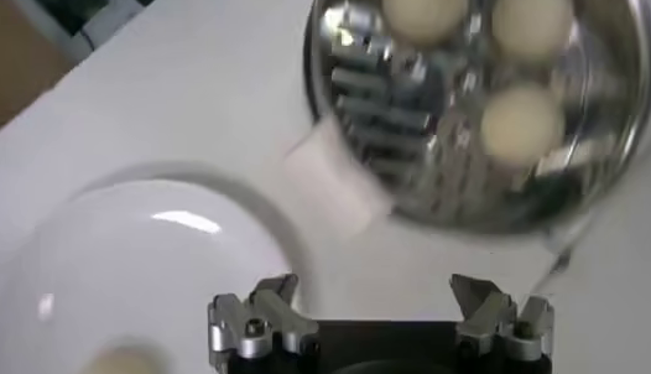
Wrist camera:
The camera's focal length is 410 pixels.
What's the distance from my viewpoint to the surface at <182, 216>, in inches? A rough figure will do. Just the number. 19
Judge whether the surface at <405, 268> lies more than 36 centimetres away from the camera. yes
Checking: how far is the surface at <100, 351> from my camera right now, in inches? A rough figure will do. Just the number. 18
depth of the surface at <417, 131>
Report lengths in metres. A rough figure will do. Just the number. 0.37
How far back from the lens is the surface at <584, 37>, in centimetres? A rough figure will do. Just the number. 38
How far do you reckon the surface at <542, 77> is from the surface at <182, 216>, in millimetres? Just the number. 412
